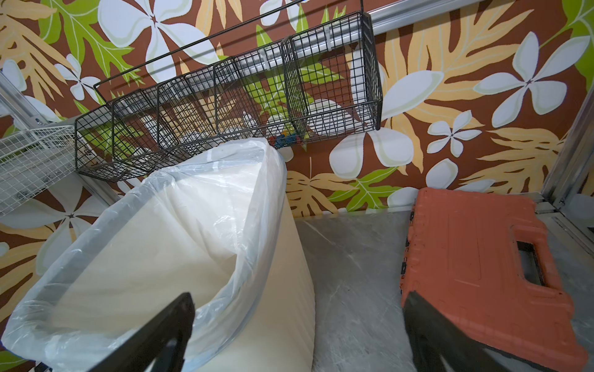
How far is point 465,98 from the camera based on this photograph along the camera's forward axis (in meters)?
0.388

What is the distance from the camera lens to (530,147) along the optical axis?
1.387ft

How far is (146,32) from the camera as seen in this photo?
15.63 inches

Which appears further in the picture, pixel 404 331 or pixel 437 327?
pixel 404 331

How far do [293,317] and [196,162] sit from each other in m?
0.254

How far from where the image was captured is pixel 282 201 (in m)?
0.220

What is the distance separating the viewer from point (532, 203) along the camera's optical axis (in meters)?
0.379

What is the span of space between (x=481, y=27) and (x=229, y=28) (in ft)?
1.327

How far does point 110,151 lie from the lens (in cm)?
59.8

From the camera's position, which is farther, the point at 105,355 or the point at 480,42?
the point at 480,42

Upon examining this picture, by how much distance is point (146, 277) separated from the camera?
0.298 m

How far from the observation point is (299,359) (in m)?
0.283

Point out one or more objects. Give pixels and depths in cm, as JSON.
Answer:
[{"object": "orange tool case", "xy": [476, 258], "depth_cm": 33.8}]

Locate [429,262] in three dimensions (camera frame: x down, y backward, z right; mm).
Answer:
(122, -353, 227)

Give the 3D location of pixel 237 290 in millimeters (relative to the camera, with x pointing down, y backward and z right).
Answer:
(68, -145, -41)

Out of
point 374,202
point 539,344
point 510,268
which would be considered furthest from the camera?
point 374,202

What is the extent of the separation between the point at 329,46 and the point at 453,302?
0.411 meters

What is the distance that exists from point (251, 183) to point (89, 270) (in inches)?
8.46
